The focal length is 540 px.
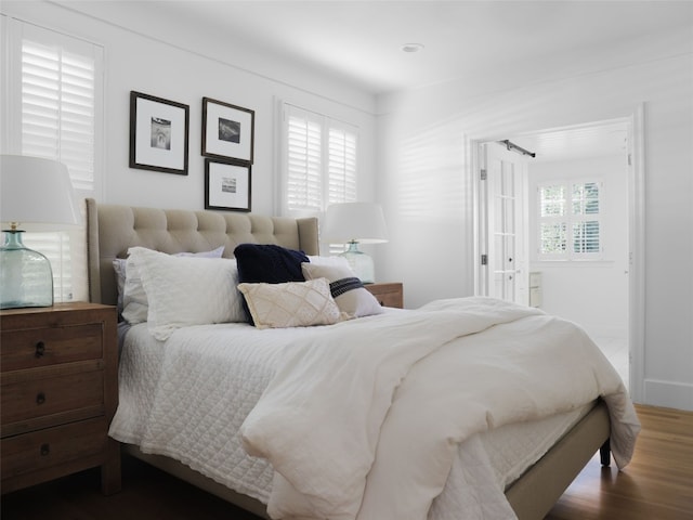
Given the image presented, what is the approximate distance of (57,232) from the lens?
2676 millimetres

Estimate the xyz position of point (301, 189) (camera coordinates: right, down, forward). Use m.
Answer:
(-0.35, -0.55, 4.14)

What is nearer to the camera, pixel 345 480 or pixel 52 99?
pixel 345 480

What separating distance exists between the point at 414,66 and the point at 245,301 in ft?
8.33

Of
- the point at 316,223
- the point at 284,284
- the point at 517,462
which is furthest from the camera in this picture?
the point at 316,223

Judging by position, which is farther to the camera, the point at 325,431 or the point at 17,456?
the point at 17,456

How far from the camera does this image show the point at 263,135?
3.88 meters

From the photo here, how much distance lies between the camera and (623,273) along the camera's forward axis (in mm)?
6914

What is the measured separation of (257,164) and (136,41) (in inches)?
42.9

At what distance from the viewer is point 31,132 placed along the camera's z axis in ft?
8.66

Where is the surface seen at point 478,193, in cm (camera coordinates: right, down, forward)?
(110, -56, 447)

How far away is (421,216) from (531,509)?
127 inches

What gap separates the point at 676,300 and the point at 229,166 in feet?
10.2

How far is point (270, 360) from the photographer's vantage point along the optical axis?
1.85 metres

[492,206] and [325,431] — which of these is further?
[492,206]

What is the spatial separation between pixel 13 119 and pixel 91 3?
0.81 meters

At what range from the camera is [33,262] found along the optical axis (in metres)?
2.29

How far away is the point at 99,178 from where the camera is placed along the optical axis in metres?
2.91

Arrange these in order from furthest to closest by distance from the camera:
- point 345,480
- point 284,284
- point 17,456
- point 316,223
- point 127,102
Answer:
1. point 316,223
2. point 127,102
3. point 284,284
4. point 17,456
5. point 345,480

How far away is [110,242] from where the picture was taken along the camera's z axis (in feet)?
9.20

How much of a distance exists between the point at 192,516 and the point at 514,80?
3690 mm

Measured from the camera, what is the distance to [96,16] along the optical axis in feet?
9.58

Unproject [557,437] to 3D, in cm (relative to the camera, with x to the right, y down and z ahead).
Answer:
(76, 64, 194)
